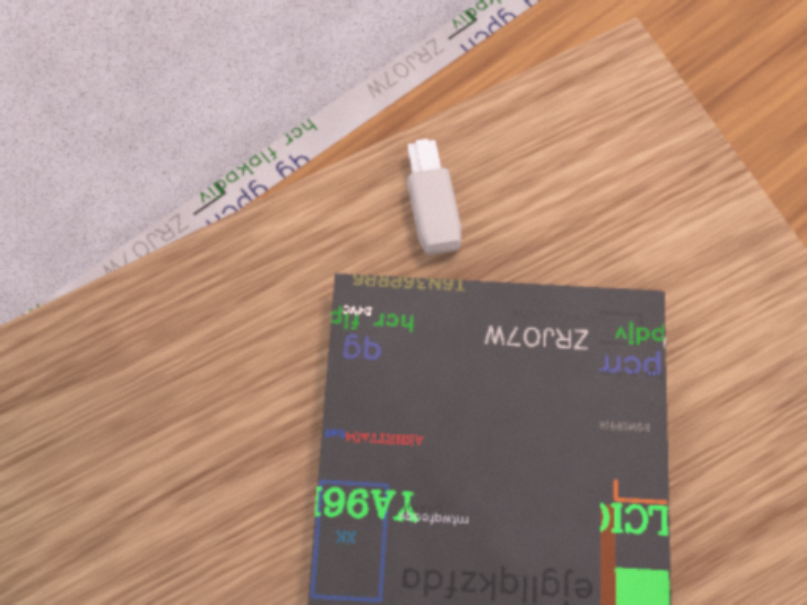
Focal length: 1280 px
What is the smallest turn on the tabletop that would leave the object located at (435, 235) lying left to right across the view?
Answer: 80 deg
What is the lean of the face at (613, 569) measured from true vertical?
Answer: 90 deg
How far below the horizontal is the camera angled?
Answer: 68 deg
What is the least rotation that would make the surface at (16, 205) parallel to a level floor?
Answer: 90 deg
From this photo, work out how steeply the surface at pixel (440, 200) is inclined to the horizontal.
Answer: 1 deg
